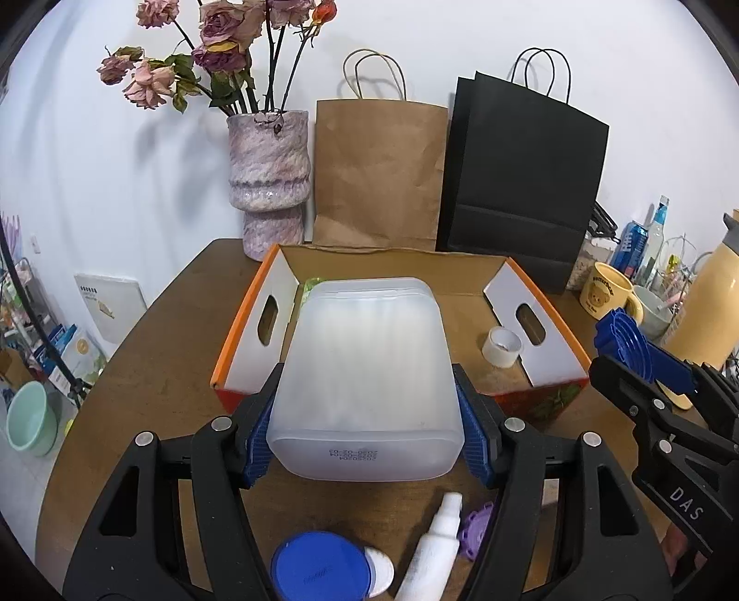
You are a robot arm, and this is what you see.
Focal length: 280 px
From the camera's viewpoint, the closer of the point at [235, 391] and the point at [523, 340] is the point at [235, 391].
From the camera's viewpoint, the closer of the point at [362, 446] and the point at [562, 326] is the point at [362, 446].
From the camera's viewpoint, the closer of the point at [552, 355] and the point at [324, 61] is the point at [552, 355].
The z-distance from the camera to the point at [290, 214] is 420 mm.
